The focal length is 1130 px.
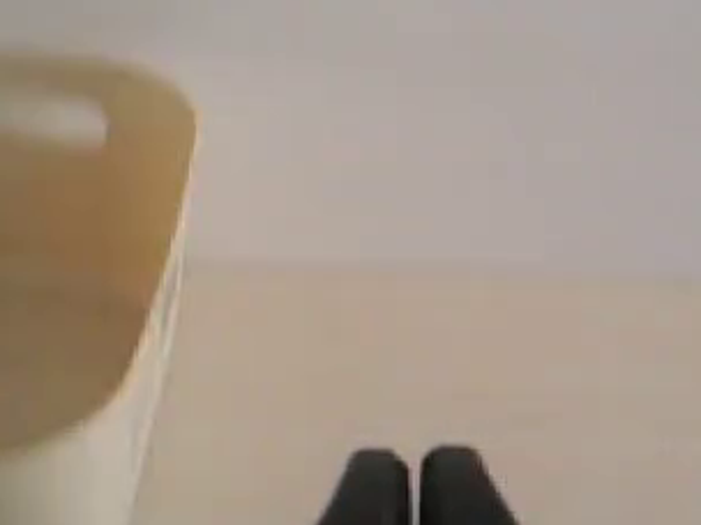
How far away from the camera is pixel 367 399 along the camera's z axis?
0.573m

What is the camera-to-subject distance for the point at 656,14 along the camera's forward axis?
525mm

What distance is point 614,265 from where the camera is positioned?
25.43 inches

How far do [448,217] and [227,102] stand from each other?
0.452ft

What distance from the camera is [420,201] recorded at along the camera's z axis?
1.997 feet

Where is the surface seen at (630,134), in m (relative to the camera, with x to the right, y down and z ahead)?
(0.144, -0.066, 0.575)

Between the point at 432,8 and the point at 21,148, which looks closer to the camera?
the point at 432,8

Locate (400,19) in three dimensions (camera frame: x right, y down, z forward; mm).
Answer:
(23, -114, 528)

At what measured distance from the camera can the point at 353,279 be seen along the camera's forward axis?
0.637 meters

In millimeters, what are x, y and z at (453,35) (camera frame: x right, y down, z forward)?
(49, -108, 534)

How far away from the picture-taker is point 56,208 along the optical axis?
0.595 metres

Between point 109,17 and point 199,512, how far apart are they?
0.229 meters

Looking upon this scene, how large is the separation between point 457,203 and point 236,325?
0.441 feet

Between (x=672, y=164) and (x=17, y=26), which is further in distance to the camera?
(x=672, y=164)

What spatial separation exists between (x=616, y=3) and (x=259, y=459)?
0.271 metres

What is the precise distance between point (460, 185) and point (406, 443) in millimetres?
140

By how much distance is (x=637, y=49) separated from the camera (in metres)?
0.538

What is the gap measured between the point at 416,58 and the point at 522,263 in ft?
0.515

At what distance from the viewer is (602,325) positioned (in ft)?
2.053

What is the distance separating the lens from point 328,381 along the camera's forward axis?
580 mm

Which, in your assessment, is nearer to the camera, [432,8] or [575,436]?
[432,8]
